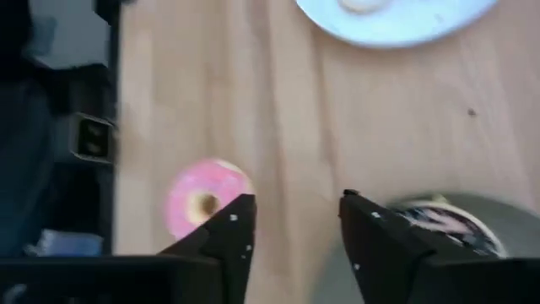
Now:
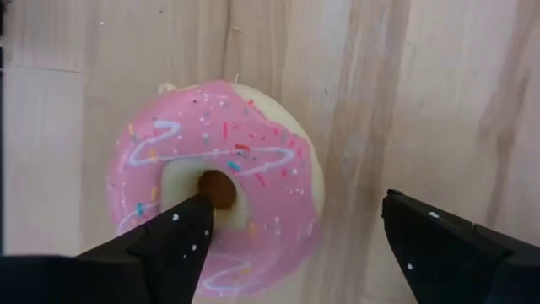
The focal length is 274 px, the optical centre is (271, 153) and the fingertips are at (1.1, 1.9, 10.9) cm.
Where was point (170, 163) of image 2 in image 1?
[192, 193]
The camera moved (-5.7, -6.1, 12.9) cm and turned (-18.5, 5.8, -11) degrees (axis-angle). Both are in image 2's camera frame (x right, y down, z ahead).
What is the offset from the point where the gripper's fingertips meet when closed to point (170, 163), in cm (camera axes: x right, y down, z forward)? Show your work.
Same point in image 1: (192, 193)
Lens distortion: small
Corrected for the turn = (192, 193) rotated by (18.5, -5.8, 11) degrees = (162, 84)
Disparity in y = 84 − 163 = -79 px
Pixels from centre = 84 − 153 = -69 px
Depth = (focal length × move down − pixels from centre × move ahead) / disparity = (274 × (-6.1) − (-69) × 12.9) / (-79) = (-1671.4 − (-890.1)) / (-79) = -781.3 / (-79) = 9.9 cm
Right of the camera = (x − centre x) × depth / focal length = (170 − 271) × 9.9 / 274 = -3.6 cm
Down from the camera = (y − centre y) × depth / focal length = (163 − 153) × 9.9 / 274 = 0.4 cm
Offset = (right, down, depth) − fingertips = (-3.6, 0.4, 9.9) − (1.1, 1.9, 10.9) = (-4.7, -1.5, -1.0) cm
Between the fingers? maybe
